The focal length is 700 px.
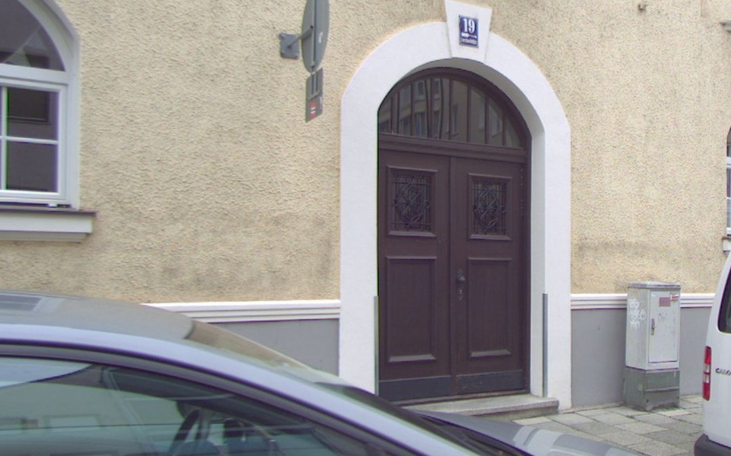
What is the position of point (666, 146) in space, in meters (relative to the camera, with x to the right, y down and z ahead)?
(3.21, -0.85, 7.14)

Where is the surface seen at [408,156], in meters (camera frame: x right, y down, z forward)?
(0.40, -0.61, 6.26)

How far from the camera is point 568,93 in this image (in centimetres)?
665

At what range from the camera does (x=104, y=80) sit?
509cm

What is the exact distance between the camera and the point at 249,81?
216 inches

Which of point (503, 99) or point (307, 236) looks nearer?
point (307, 236)

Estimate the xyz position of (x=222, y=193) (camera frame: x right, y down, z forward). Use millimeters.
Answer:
(-1035, -237, 5356)

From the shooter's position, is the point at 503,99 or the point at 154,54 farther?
the point at 503,99

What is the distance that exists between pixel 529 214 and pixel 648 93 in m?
1.94

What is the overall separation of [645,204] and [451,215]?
2243 millimetres

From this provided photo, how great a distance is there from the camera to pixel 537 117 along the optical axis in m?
6.49

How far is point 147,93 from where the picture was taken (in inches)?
204

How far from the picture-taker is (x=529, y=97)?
6.46 metres

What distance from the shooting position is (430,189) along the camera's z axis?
6.27 metres

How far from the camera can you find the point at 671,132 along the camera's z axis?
7.18 meters

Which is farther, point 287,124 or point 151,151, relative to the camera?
point 287,124

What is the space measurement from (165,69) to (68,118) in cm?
72

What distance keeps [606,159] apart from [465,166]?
1.56 m

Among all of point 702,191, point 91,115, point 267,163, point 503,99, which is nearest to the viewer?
point 91,115

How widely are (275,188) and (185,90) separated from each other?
917mm

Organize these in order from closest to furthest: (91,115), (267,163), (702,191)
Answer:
(91,115) < (267,163) < (702,191)

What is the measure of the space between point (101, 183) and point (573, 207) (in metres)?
4.12

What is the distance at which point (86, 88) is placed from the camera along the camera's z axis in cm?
507
